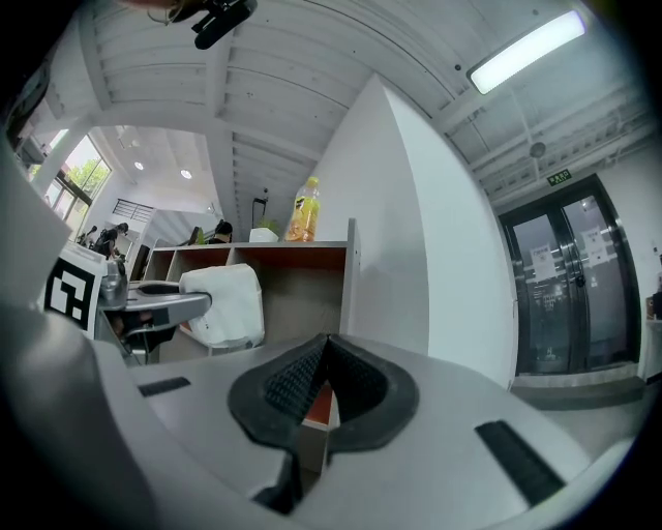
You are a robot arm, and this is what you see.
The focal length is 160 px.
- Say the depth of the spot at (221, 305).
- About 6.9 inches
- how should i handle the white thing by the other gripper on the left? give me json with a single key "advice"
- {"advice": "grip it gently by an edge and don't squeeze hard, in case it's soft, then move it slowly clear of the shelf"}
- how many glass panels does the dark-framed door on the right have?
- the door has two glass panels.
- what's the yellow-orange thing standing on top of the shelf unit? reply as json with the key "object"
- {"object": "a drink bottle"}
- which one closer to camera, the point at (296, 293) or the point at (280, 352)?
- The point at (280, 352)
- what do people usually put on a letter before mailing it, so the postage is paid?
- a stamp
